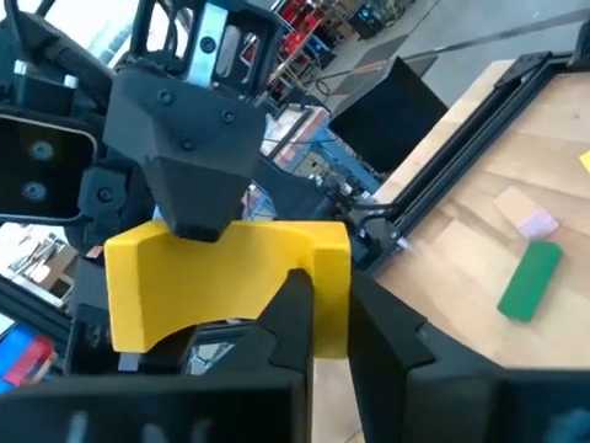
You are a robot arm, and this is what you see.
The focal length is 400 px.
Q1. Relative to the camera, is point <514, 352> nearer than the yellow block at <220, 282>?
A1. No.

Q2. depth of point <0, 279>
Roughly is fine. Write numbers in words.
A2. Fifty-three centimetres.

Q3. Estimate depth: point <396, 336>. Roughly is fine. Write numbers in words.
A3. Seven centimetres.

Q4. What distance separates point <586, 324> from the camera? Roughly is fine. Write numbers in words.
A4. Thirty centimetres.

